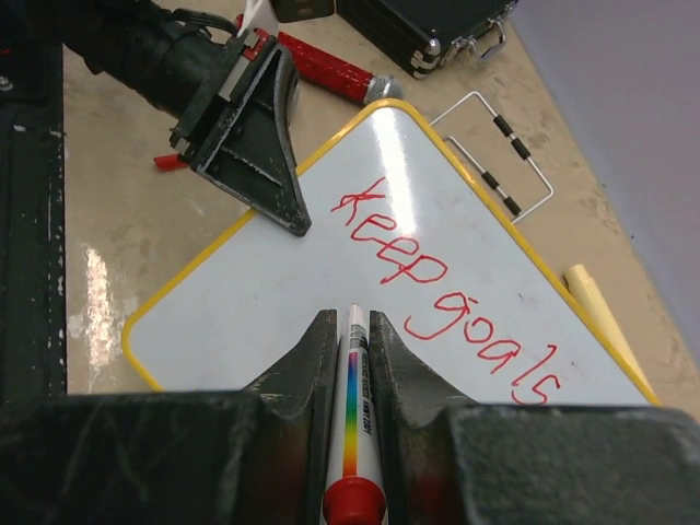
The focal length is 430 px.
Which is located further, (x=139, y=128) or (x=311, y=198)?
(x=139, y=128)

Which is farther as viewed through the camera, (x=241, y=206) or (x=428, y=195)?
(x=241, y=206)

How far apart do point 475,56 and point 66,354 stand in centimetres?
66.6

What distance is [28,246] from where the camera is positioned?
1.243 feet

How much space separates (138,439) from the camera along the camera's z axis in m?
0.032

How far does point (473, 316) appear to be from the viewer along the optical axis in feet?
1.013

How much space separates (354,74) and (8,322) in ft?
1.477

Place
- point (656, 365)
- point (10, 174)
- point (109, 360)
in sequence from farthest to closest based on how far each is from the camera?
point (656, 365)
point (10, 174)
point (109, 360)

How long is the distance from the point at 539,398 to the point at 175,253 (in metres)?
0.348

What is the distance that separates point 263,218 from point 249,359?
4.00 inches

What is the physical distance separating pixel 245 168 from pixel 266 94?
5.1cm

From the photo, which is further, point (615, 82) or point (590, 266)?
point (615, 82)

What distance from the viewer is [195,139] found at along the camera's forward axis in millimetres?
275

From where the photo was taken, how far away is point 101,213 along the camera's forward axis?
414mm

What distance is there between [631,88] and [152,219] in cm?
66.6

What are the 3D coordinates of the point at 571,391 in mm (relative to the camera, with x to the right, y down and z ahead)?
(155, 88, 310)

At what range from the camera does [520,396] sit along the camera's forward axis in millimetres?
311

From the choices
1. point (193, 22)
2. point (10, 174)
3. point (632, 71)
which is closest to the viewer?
point (193, 22)

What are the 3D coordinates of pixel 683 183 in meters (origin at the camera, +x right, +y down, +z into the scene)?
(0.434, -0.115, 0.569)

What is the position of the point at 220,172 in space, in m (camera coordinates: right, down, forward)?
(-0.094, -0.066, 0.291)

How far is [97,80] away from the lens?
1.563ft

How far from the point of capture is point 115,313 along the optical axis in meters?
0.380

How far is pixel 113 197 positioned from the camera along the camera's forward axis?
42.4 centimetres
